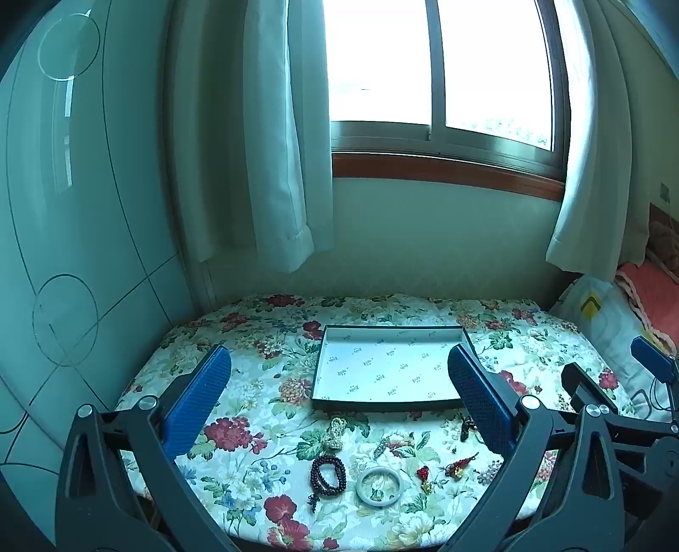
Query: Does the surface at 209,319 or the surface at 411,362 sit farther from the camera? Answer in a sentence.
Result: The surface at 209,319, it's more distant.
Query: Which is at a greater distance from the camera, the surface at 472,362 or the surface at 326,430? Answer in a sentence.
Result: That would be the surface at 326,430.
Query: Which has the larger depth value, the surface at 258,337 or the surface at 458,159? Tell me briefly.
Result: Farther: the surface at 458,159
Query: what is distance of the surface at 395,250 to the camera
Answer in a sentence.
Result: That's 78.7 centimetres.
